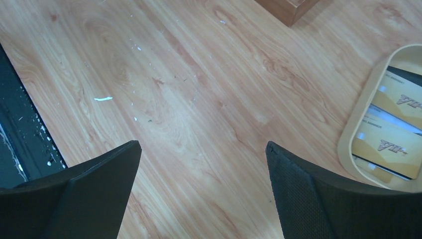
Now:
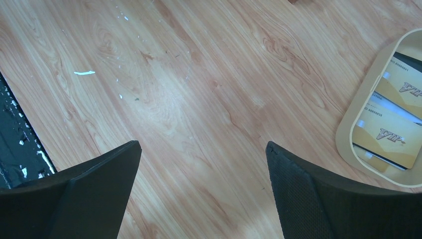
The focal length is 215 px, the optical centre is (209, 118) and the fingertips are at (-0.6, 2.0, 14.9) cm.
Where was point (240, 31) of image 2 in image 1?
[242, 54]
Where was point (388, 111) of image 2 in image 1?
[387, 123]
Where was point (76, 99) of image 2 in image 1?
[96, 123]
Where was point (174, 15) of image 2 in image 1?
[182, 44]
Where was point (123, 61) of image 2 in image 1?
[137, 87]
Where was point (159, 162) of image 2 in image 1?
[171, 178]
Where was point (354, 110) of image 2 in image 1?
[353, 123]
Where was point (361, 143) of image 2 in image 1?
[363, 155]
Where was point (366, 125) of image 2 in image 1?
[366, 137]
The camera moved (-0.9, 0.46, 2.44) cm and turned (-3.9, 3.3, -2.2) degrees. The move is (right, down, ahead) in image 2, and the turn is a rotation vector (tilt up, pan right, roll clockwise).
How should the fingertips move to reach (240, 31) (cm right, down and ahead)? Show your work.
In image 1: (242, 54)
Lens distortion: small
Without the rotation = (242, 54) rotated by (3.9, -3.3, 2.2) degrees = (233, 39)
Shift in y = 39 - 31 = 8 px, too small to triangulate
Estimated depth ~ 31.7 cm
Right of the camera = (x - centre x) * depth / focal length = (240 - 209) * 31.7 / 215 = 4.6 cm
Down from the camera = (y - centre y) * depth / focal length = (31 - 118) * 31.7 / 215 = -12.8 cm
Offset = (right, down, depth) - fingertips = (4.6, -12.8, 31.7) - (-0.6, 2.0, 14.9) = (5.2, -14.8, 16.8) cm
If I closed now, would that point be between the fingertips? no
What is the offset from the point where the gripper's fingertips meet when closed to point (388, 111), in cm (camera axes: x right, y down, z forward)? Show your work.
In image 1: (387, 123)
Lens distortion: small
Without the rotation = (387, 123) rotated by (3.9, -3.3, 2.2) degrees = (367, 115)
Shift in x = 367 - 388 = -21 px
Pixels from centre = 367 - 209 = 158 px
Depth = (focal length * move right - pixels from centre * move ahead) / shift = (215 * (-0.9) - 158 * 2.44) / (-21) = (-193.5 - 385.52) / (-21) = -579.02 / (-21) = 27.6 cm
Right of the camera ~ 23.3 cm
Down from the camera ~ -0.9 cm
Offset = (right, down, depth) - fingertips = (23.3, -0.9, 27.6) - (-0.6, 2.0, 14.9) = (23.9, -2.9, 12.7) cm
If I closed now, would that point be between the fingertips? no
